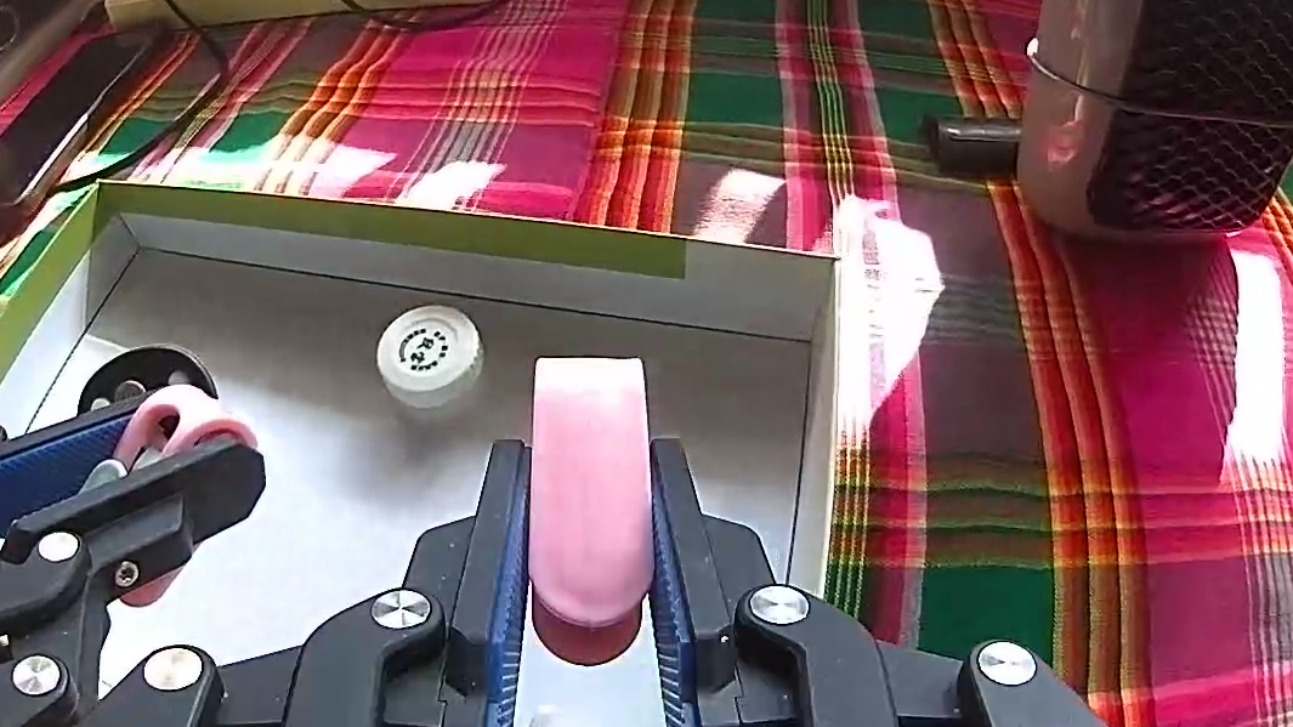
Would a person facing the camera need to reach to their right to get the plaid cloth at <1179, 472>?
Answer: no
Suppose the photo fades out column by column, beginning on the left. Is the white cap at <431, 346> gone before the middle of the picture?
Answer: yes
